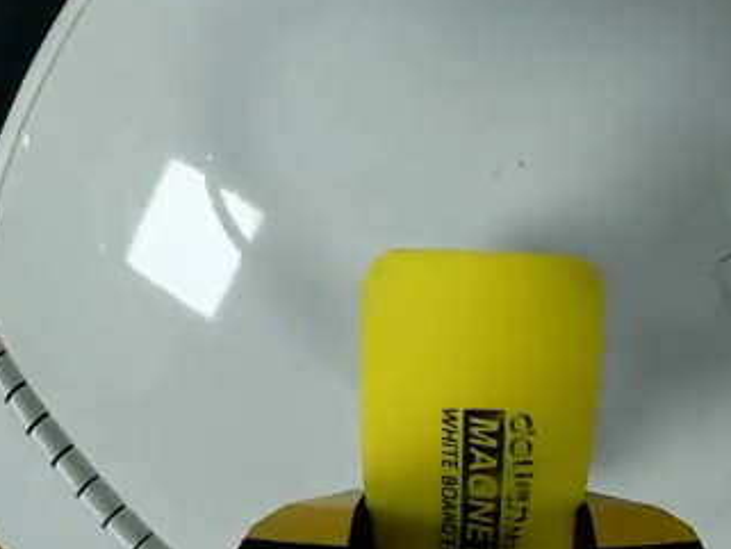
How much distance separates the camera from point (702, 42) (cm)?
16.0cm
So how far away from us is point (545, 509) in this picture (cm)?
8.1cm
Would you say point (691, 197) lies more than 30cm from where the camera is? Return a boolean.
False
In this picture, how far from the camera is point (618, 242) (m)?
0.177m
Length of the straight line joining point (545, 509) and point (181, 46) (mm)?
220mm
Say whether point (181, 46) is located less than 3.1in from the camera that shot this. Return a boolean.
False
